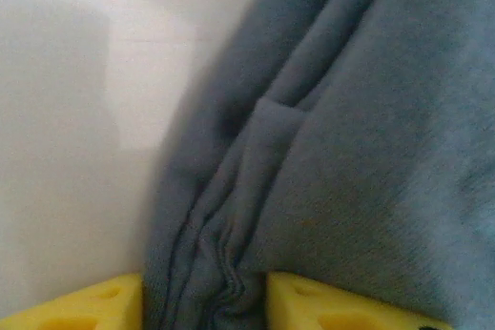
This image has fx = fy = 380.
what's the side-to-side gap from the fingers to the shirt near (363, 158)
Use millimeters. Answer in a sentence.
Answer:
The side-to-side move that centers the gripper on the shirt near (363, 158) is 29 mm to the right.
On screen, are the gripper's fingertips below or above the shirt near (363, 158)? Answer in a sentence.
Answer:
In the 2D image, the gripper's fingertips are below the shirt near (363, 158).
